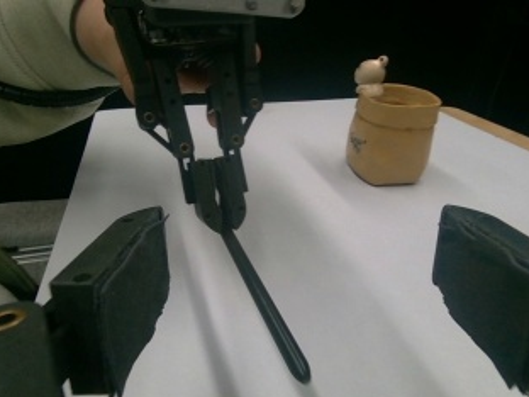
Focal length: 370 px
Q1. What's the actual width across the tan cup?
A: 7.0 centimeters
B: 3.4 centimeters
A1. A

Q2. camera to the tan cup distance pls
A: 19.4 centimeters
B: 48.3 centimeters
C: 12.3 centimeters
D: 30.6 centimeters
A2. D

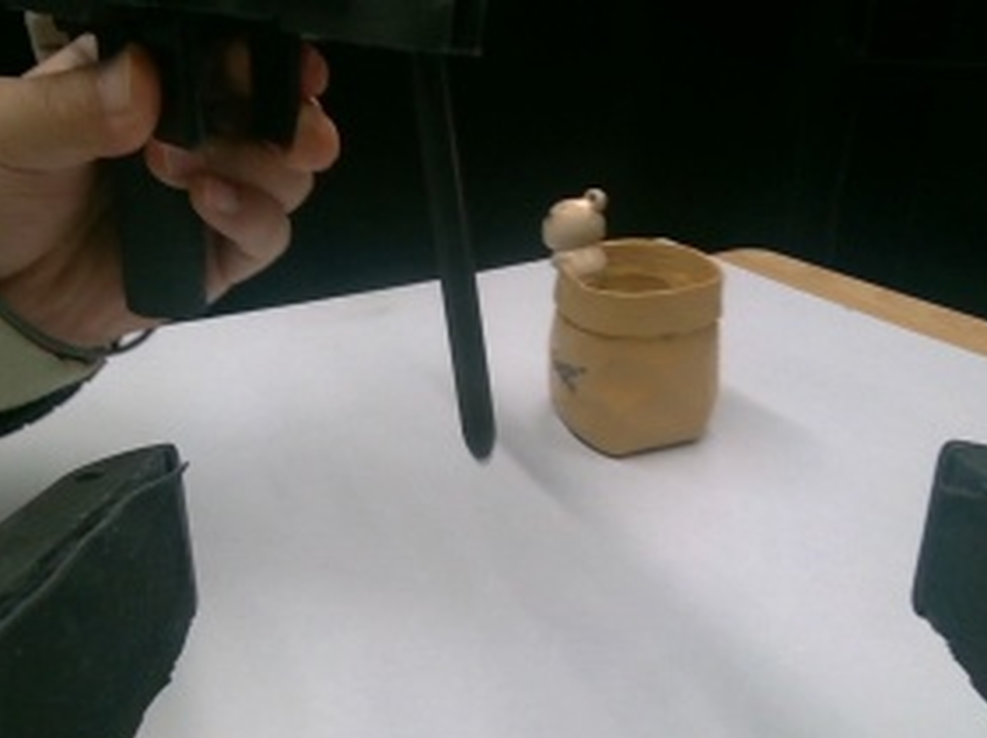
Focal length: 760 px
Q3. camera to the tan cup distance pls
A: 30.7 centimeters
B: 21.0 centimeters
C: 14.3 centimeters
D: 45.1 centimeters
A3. A

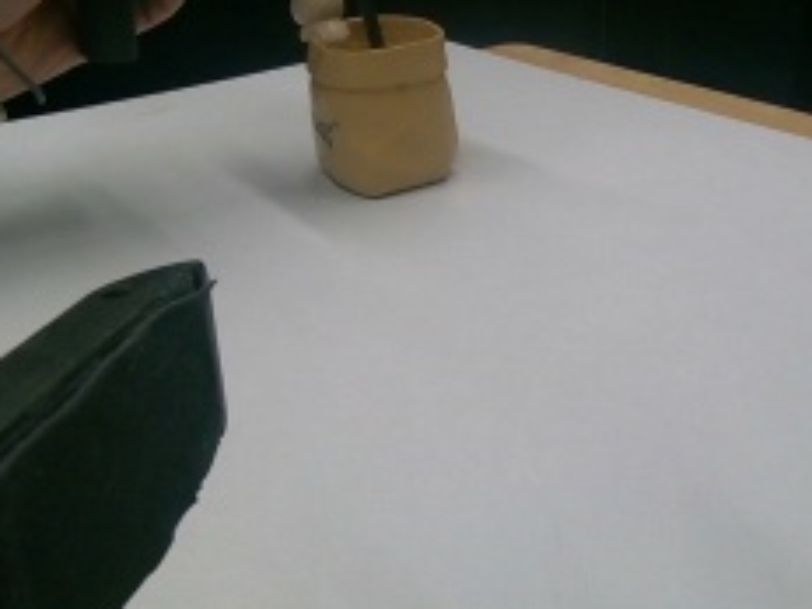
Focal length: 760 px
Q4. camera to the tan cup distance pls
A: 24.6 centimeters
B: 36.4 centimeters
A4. B

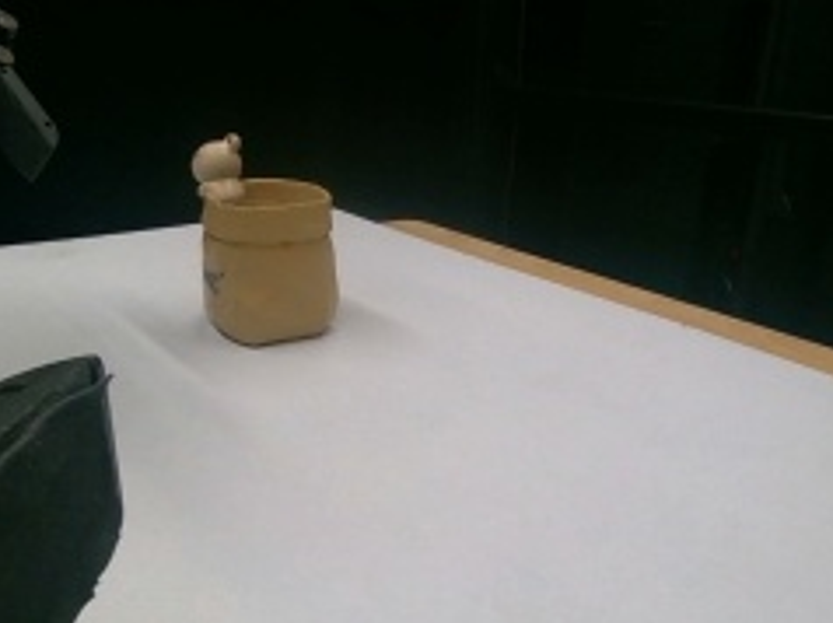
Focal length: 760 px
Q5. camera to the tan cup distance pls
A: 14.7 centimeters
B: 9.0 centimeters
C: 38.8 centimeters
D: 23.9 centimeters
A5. C

